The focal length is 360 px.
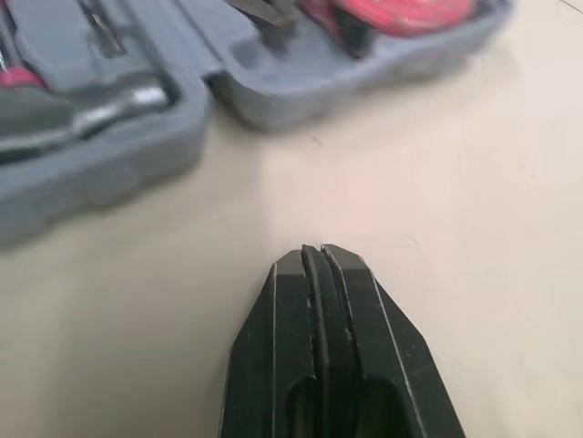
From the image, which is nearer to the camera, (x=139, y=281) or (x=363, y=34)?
(x=139, y=281)

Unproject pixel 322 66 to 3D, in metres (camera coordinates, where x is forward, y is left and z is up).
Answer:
(0.127, -0.010, 0.054)

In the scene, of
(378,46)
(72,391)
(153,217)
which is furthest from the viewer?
(378,46)

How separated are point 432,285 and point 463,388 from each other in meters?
0.026

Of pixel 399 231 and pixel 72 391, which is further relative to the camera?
pixel 399 231

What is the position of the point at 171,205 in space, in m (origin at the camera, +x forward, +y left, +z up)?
(0.101, 0.034, 0.004)

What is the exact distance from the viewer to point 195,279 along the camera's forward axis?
92 mm

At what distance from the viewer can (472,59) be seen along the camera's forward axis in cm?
14.9

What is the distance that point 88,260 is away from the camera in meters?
0.091

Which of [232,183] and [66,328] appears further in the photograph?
[232,183]

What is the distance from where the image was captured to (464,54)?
0.447ft

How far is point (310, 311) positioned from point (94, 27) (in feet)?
0.386

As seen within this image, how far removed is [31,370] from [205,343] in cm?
3.8

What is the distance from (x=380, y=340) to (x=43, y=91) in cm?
11.1

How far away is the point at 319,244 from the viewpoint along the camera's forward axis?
101 mm

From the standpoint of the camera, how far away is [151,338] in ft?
0.275

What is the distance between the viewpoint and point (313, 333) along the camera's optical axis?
64mm

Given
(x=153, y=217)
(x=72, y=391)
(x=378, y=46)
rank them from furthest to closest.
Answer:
(x=378, y=46)
(x=153, y=217)
(x=72, y=391)

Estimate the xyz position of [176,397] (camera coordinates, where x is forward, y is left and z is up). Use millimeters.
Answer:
(79, 26, -39)

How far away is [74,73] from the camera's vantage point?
0.354 ft

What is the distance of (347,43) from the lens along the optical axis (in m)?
0.133

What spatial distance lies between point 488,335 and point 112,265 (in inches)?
3.88

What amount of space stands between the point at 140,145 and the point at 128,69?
3.8 cm
